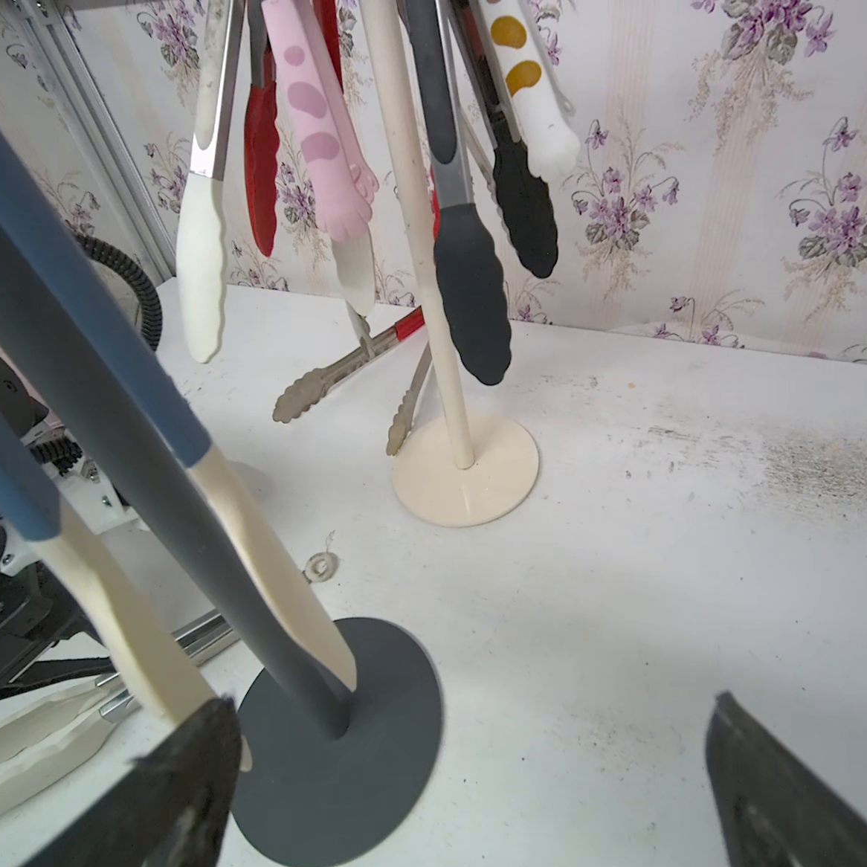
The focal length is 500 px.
Q1. please estimate depth for the cream rack at (466, 479)
Reply in plain English.
A1. I'd say 46.1 centimetres.

